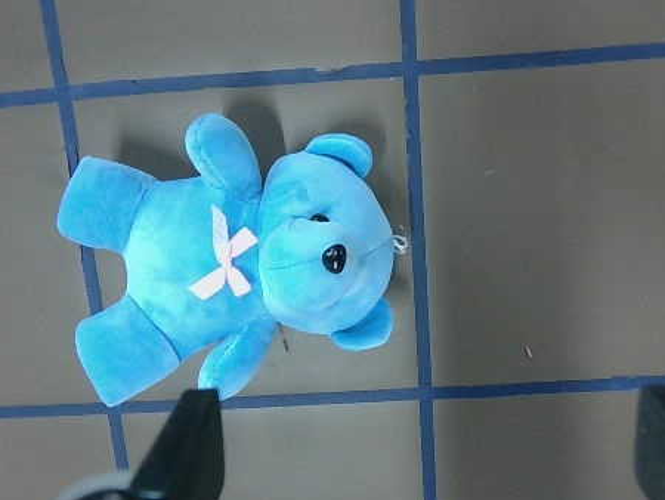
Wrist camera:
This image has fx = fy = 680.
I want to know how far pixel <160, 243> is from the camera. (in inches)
17.1
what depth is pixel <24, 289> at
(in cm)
50.6
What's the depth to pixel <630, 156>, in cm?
45.1
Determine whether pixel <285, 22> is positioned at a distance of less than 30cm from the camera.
No.
